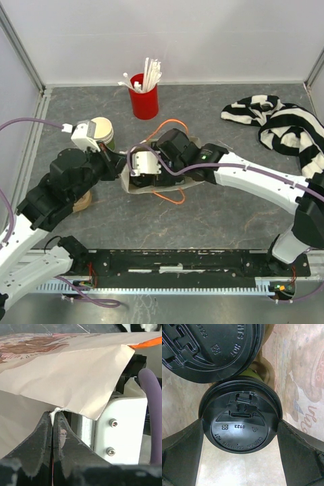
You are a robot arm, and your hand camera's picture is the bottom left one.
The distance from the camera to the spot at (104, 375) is 138 mm.
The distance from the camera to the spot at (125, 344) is 153 mm.
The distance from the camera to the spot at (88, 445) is 152 mm.
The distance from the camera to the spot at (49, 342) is 201 mm.
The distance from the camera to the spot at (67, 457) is 82 mm.
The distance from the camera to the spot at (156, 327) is 702 mm.
